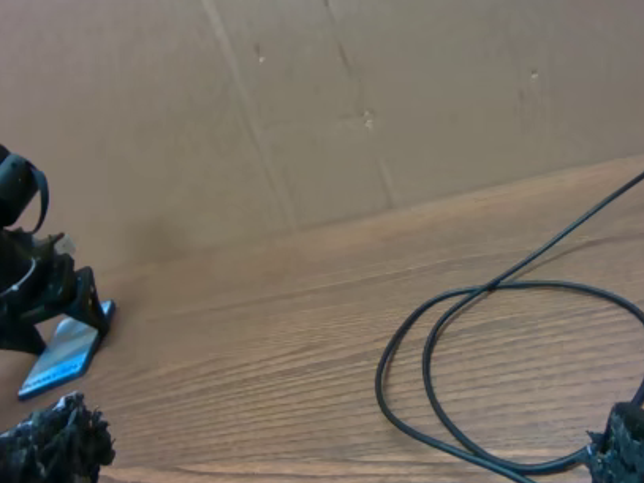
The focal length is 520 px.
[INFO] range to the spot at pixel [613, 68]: 0.500 m
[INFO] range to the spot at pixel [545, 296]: 0.382 m
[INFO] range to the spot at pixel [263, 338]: 0.490 m
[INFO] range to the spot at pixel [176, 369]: 0.503 m
